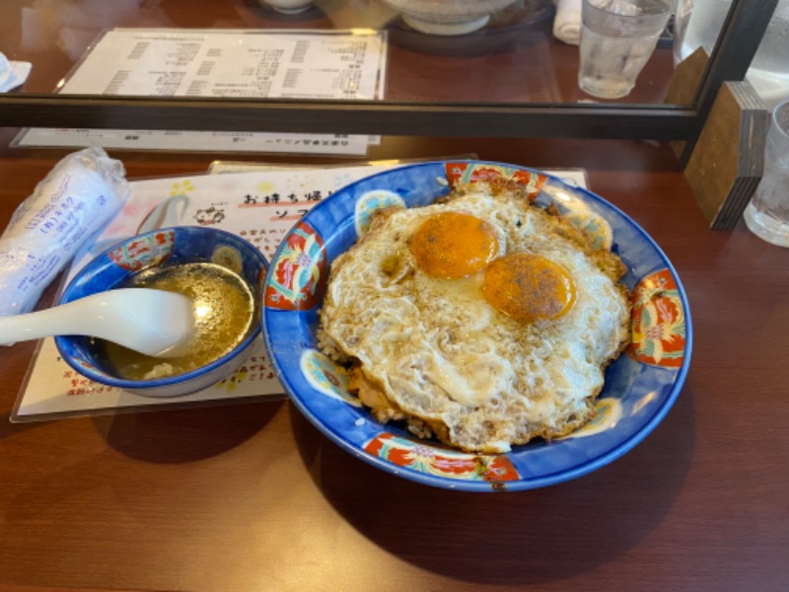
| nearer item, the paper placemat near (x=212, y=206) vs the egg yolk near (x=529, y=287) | egg yolk |
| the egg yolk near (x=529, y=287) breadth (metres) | 0.045 |
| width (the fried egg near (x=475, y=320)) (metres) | 0.150 |
